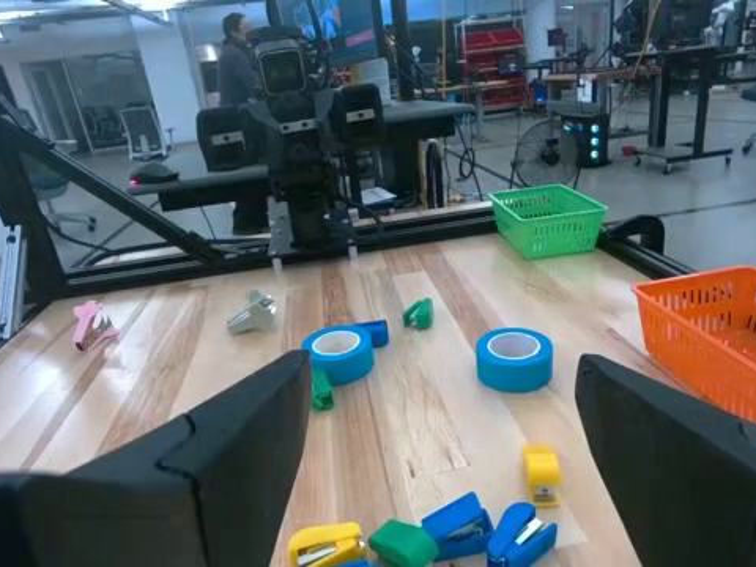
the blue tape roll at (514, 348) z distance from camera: 43.0 cm
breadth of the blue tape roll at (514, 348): 5.7 cm
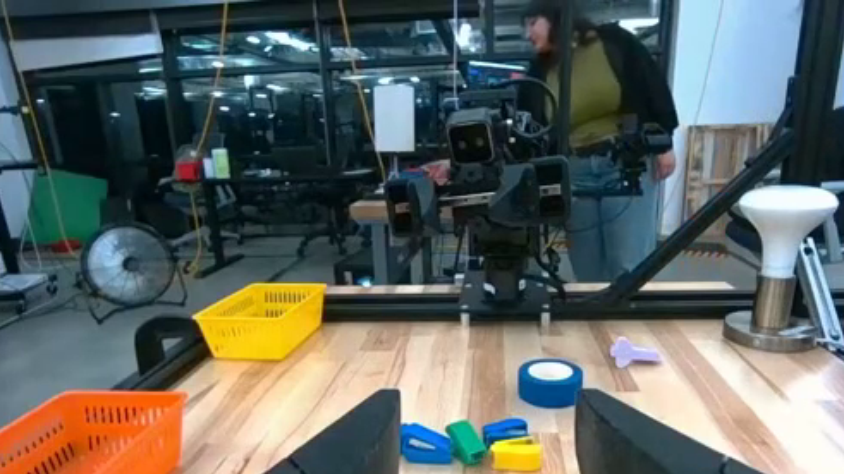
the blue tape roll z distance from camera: 53.6 cm
